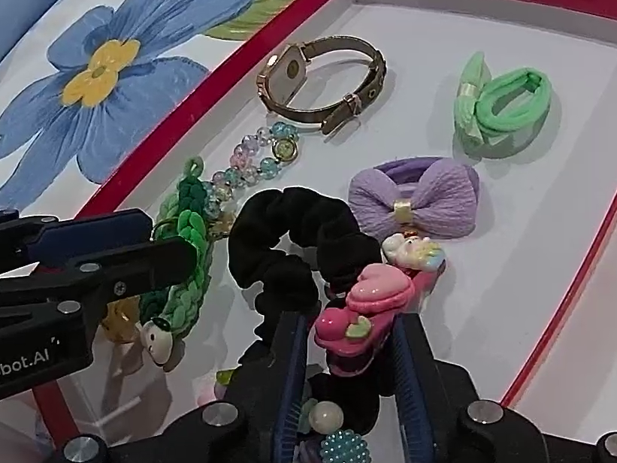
If you walked around to the far side and faced the camera, would the black scrunchie at (316, 221) be on your right or left relative to the purple scrunchie at (437, 187)?
=> Right.
Working left-to-right across the frame, which of the purple scrunchie at (437, 187) and the black scrunchie at (316, 221) gets handled last, the purple scrunchie at (437, 187) or the black scrunchie at (316, 221)?
=> The purple scrunchie.
